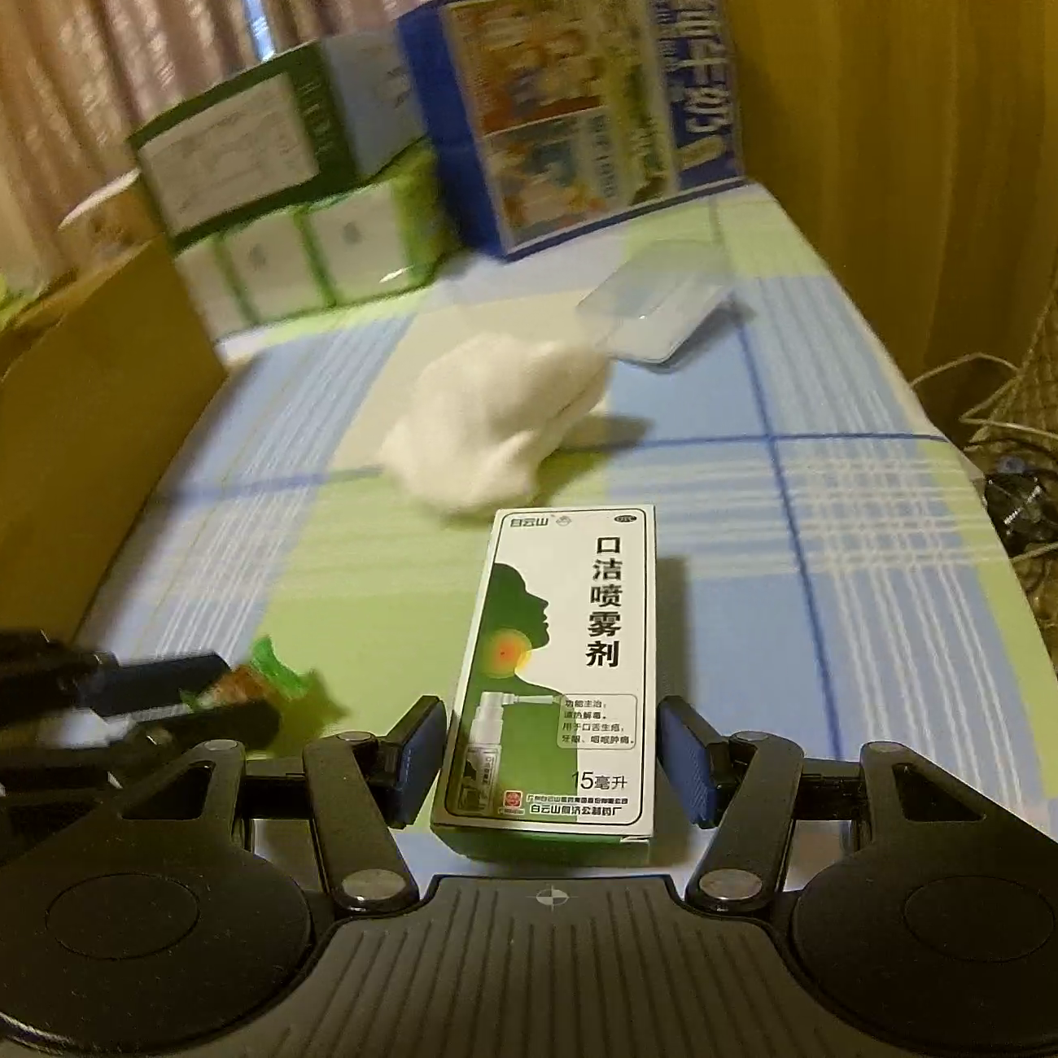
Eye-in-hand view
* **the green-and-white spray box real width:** 48 mm
